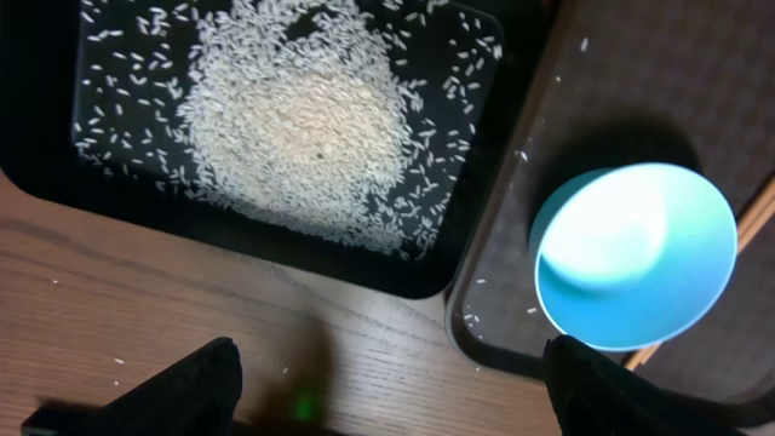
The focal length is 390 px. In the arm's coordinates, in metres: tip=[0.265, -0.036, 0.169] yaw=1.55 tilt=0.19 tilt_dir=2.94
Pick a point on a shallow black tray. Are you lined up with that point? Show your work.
Shallow black tray: at (41, 165)
Spot straight below the gripper: (380, 198)
Gap right in the image ≈ -0.209 m
Gap up in the image ≈ 0.024 m
Image right, in the arm's axes = (cos(yaw), sin(yaw)) = (cos(1.55), sin(1.55)) = (0.021, 1.000)
Image up, in the arm's axes = (-sin(yaw), cos(yaw)) = (-1.000, 0.021)
Move = gap right × image right + gap up × image up = -0.209 × (0.021, 1.000) + 0.024 × (-1.000, 0.021) = (-0.028, -0.208) m
Goal = tip + move = (0.265, -0.036) + (-0.028, -0.208) = (0.237, -0.244) m
Length of the move = √((-0.028)² + (-0.208)²) = 0.210 m
Lined up (within 0.02 m)? 0.210 ≥ 0.02, so no
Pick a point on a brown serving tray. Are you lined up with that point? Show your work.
Brown serving tray: at (658, 95)
Spot straight below the gripper: (380, 198)
Gap right in the image ≈ 0.178 m
Gap up in the image ≈ 0.071 m
Image right, in the arm's axes = (cos(yaw), sin(yaw)) = (cos(1.55), sin(1.55)) = (0.021, 1.000)
Image up, in the arm's axes = (-sin(yaw), cos(yaw)) = (-1.000, 0.021)
Move = gap right × image right + gap up × image up = 0.178 × (0.021, 1.000) + 0.071 × (-1.000, 0.021) = (-0.067, 0.179) m
Goal = tip + move = (0.265, -0.036) + (-0.067, 0.179) = (0.198, 0.143) m
Length of the move = √((-0.067)² + 0.179²) = 0.191 m
Lined up (within 0.02 m)? 0.191 ≥ 0.02, so no
